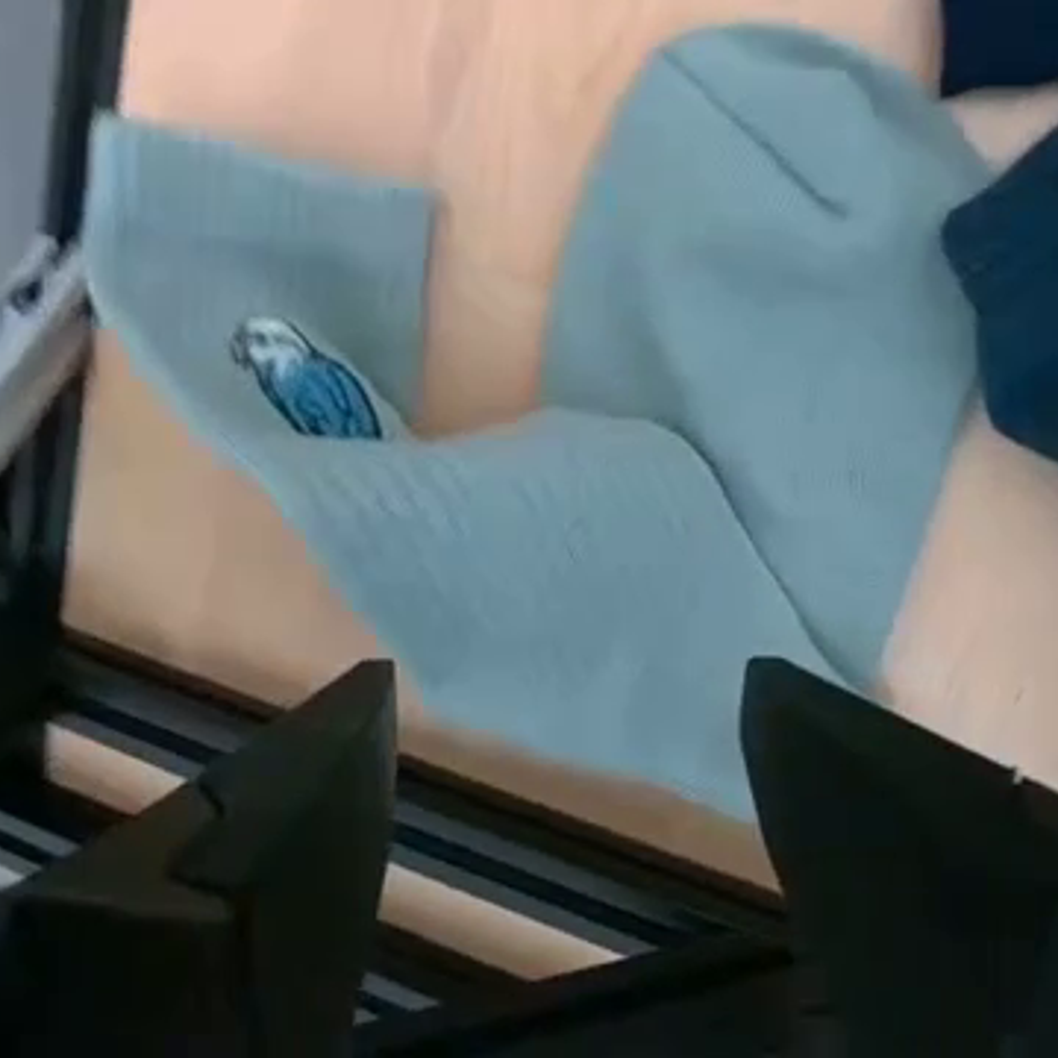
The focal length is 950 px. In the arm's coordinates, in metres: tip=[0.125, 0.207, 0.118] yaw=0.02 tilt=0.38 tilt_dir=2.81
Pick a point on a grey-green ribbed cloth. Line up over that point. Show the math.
Grey-green ribbed cloth: at (656, 533)
Where the gripper would land: (709, 491)
Offset right in the image ≈ -0.011 m
Offset up in the image ≈ -0.011 m
Image right, in the arm's axes = (cos(yaw), sin(yaw)) = (cos(0.02), sin(0.02)) = (1.000, 0.020)
Image up, in the arm's axes = (-sin(yaw), cos(yaw)) = (-0.020, 1.000)
Move = offset right × image right + offset up × image up = -0.011 × (1.000, 0.020) + (-0.011) × (-0.020, 1.000) = (-0.011, -0.011) m
Goal = tip + move = (0.125, 0.207) + (-0.011, -0.011) = (0.114, 0.196) m
Length of the move = √((-0.011)² + (-0.011)²) = 0.016 m
Lined up before moving (within 0.02 m)? 0.016 < 0.02, so yes
